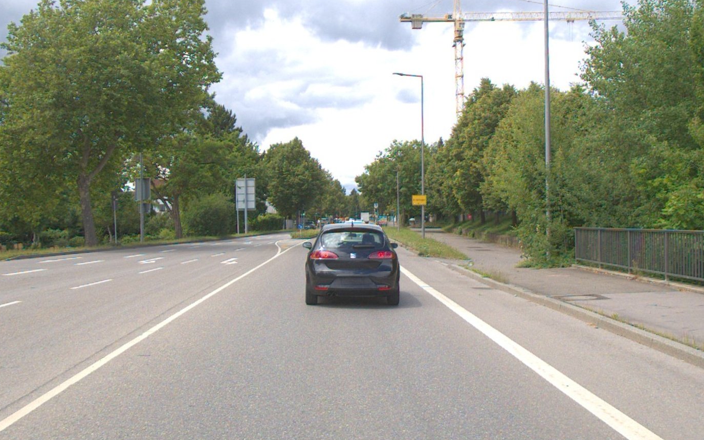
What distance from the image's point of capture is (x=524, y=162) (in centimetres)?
2622

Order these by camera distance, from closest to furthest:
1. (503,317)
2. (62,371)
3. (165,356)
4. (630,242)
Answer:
(62,371) → (165,356) → (503,317) → (630,242)

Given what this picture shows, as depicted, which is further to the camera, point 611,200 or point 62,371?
point 611,200

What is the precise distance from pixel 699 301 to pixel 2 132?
3673cm

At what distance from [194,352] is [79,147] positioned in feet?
121

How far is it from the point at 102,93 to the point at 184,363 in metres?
34.8

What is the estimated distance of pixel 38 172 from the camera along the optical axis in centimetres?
4211

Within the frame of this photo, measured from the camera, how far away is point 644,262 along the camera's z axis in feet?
60.4

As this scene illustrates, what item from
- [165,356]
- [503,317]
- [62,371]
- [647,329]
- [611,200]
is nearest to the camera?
[62,371]

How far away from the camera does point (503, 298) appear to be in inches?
669

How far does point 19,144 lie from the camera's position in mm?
42170

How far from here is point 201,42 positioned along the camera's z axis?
47.7m

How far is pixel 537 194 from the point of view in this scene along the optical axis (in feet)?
85.9

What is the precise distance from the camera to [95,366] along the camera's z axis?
872 cm

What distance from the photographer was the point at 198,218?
72.3 metres

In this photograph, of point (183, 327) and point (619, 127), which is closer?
point (183, 327)

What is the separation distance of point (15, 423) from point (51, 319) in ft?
22.6

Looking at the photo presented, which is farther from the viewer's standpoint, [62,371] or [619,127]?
[619,127]

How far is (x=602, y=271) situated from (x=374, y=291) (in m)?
9.02

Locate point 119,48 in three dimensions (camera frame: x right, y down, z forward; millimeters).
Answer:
(-11741, -8237, 41496)

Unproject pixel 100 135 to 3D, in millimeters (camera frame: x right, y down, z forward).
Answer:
(-12981, -4148, 42393)

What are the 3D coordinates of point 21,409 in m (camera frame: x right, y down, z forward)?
(-2.73, 1.49, 6.79)

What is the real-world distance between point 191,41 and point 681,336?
1592 inches
